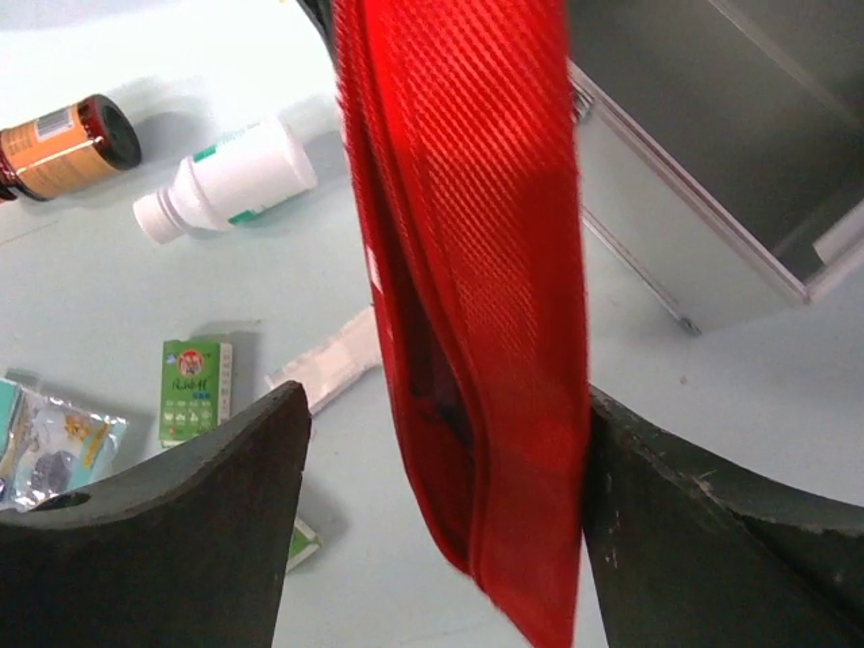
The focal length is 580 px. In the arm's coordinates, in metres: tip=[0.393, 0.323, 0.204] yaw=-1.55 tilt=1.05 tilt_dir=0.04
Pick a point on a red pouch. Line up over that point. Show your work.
Red pouch: at (450, 64)
Spot straight below the gripper: (434, 393)
Gap right in the image ≈ 0.006 m
Gap up in the image ≈ 0.038 m
Image right, in the arm's axes = (cos(yaw), sin(yaw)) = (cos(-1.55), sin(-1.55)) = (0.021, -1.000)
Image up, in the arm's axes = (-sin(yaw), cos(yaw)) = (1.000, 0.021)
Move = gap right * image right + gap up * image up = 0.006 * (0.021, -1.000) + 0.038 * (1.000, 0.021) = (0.038, -0.005) m
New position = tip + move = (0.393, 0.323) + (0.038, -0.005) = (0.431, 0.318) m
Distance to move = sqrt(0.038^2 + (-0.005)^2) = 0.038 m
Lined up before moving (within 0.02 m)? 0.038 >= 0.02, so no
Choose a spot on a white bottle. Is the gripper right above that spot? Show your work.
White bottle: at (251, 172)
Spot straight below the gripper: (434, 393)
Gap right in the image ≈ -0.107 m
Gap up in the image ≈ 0.127 m
Image right, in the arm's axes = (cos(yaw), sin(yaw)) = (cos(-1.55), sin(-1.55)) = (0.021, -1.000)
Image up, in the arm's axes = (-sin(yaw), cos(yaw)) = (1.000, 0.021)
Move = gap right * image right + gap up * image up = -0.107 * (0.021, -1.000) + 0.127 * (1.000, 0.021) = (0.125, 0.110) m
New position = tip + move = (0.393, 0.323) + (0.125, 0.110) = (0.518, 0.433) m
Distance to move = sqrt(0.125^2 + 0.110^2) = 0.167 m
Lined up (within 0.02 m)? 0.167 >= 0.02, so no
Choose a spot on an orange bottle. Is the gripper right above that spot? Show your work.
Orange bottle: at (72, 147)
Spot straight below the gripper: (434, 393)
Gap right in the image ≈ -0.215 m
Gap up in the image ≈ 0.147 m
Image right, in the arm's axes = (cos(yaw), sin(yaw)) = (cos(-1.55), sin(-1.55)) = (0.021, -1.000)
Image up, in the arm's axes = (-sin(yaw), cos(yaw)) = (1.000, 0.021)
Move = gap right * image right + gap up * image up = -0.215 * (0.021, -1.000) + 0.147 * (1.000, 0.021) = (0.142, 0.218) m
New position = tip + move = (0.393, 0.323) + (0.142, 0.218) = (0.535, 0.541) m
Distance to move = sqrt(0.142^2 + 0.218^2) = 0.260 m
Lined up (within 0.02 m)? 0.260 >= 0.02, so no
